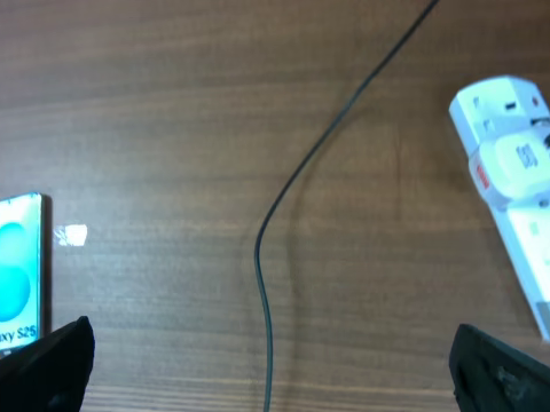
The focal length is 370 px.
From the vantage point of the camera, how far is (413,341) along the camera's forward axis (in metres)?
0.282

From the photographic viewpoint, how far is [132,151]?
1.202 feet

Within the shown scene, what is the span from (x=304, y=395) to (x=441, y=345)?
0.363ft

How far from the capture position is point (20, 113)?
1.322 ft

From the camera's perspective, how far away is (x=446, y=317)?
0.927 feet

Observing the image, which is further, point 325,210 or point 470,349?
point 325,210

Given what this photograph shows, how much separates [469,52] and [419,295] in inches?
8.89

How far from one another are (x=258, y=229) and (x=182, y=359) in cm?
12.5

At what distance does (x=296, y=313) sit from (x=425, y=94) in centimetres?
22.4

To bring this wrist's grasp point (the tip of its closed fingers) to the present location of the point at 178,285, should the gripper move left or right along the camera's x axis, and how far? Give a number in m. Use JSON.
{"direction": "left", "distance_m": 0.083}

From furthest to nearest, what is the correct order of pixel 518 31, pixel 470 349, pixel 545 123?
pixel 518 31
pixel 545 123
pixel 470 349

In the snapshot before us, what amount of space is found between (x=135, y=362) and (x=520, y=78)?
0.412m

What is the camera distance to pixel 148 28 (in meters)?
0.406

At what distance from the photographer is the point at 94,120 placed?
0.384 metres

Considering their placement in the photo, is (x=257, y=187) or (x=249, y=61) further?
(x=249, y=61)

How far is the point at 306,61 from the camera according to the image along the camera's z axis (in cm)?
36.2

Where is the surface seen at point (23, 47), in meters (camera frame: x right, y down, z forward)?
(-0.295, -0.186, 0.429)

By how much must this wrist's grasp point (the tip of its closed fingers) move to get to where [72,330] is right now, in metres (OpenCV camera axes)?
(-0.046, -0.006, -0.009)

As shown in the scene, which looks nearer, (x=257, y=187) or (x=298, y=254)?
(x=298, y=254)

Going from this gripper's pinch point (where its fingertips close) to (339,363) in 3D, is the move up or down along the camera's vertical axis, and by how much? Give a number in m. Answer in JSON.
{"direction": "down", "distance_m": 0.087}

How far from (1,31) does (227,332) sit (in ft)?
1.479

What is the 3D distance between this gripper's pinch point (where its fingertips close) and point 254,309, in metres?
0.219

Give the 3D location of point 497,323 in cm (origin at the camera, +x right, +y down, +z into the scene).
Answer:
(16.6, 8.8, 27.6)

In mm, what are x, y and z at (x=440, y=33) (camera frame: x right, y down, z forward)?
(156, -162, 347)

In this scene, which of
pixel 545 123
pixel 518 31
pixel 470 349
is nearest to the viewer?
pixel 470 349

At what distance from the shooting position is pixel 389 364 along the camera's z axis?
0.280 meters

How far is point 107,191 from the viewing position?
1.177 ft
